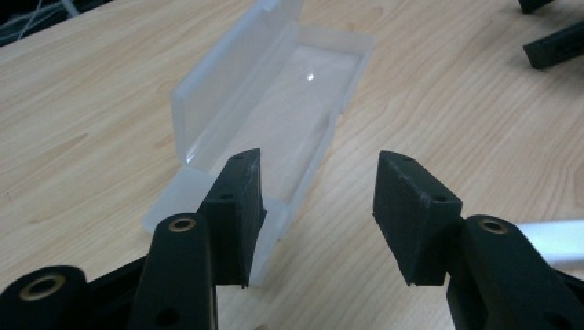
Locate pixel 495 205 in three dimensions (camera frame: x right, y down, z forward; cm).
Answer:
(12.1, 2.4, 17.5)

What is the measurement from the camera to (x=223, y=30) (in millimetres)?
299

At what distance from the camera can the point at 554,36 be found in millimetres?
215

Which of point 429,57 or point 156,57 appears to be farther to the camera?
point 156,57

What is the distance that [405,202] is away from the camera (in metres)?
0.085

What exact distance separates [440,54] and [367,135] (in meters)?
0.114

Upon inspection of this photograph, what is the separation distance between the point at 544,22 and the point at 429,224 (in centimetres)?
31.1

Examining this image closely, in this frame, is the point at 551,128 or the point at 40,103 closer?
the point at 551,128

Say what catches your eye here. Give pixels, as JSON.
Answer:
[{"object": "clear plastic case", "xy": [276, 109]}]

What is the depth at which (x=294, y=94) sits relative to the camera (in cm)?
23.9

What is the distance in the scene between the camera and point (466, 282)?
69 millimetres

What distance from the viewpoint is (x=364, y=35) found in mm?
277

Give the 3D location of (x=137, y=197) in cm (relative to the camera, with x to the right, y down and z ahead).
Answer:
(-10.1, 2.2, 19.6)

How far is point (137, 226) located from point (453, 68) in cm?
26.5

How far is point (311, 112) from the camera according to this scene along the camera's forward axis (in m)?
0.227

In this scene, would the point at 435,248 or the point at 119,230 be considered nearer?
the point at 435,248

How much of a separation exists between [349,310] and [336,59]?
0.199 metres

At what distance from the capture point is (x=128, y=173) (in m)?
0.207
